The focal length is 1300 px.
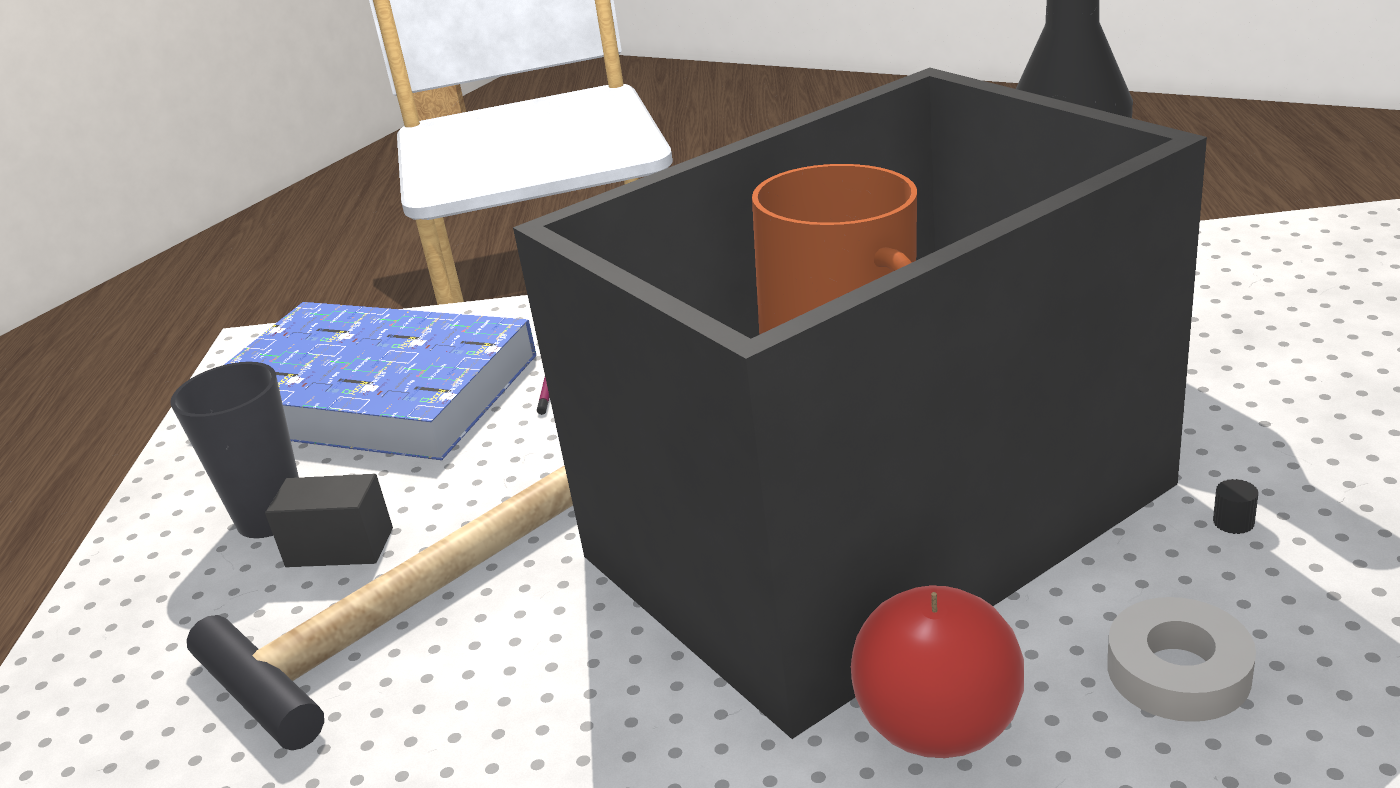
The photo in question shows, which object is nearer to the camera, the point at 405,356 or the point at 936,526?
the point at 936,526

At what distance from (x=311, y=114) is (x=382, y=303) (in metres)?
0.98

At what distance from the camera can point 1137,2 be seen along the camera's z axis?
10.526 ft

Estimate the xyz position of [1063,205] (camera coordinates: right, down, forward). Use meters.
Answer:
(0.173, -0.090, 0.616)

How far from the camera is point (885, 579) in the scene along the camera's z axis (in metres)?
0.64

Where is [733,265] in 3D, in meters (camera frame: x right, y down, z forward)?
(0.020, -0.075, 0.759)

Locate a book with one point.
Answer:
(389, 374)

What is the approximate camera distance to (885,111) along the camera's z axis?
0.79 meters

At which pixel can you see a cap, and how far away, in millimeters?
(1235, 506), 725 millimeters

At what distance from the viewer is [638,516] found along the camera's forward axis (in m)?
0.69

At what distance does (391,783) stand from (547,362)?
23.3 cm

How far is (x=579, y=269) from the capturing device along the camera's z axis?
0.63 metres

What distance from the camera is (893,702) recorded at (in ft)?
1.93

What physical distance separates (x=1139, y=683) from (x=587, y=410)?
12.18 inches

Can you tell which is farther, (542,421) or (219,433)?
(542,421)

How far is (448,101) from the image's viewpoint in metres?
3.36

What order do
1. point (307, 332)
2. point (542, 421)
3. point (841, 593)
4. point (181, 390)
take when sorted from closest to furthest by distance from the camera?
point (841, 593)
point (181, 390)
point (542, 421)
point (307, 332)

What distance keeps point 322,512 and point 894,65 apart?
3129 mm

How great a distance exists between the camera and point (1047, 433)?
0.68 metres
